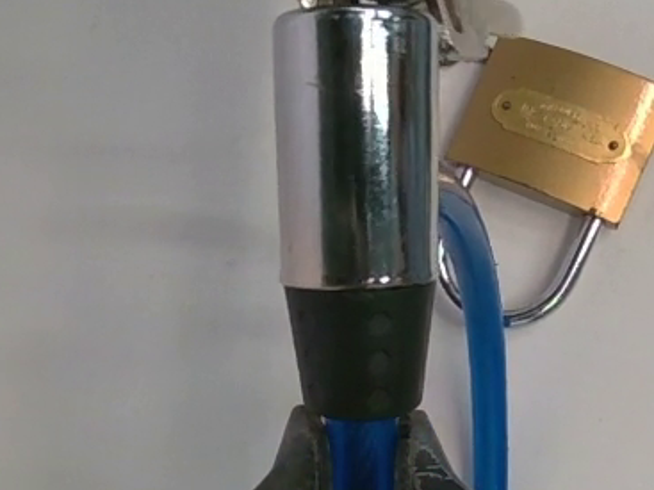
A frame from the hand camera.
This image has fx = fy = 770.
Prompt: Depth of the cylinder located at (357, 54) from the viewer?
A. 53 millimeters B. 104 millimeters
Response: B.

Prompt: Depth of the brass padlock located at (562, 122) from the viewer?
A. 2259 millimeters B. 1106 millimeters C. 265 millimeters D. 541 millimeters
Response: C.

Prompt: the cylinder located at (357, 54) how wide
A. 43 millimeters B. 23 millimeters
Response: B.

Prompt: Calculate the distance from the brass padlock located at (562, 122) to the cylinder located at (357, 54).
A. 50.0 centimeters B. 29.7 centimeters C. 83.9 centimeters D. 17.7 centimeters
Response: D.

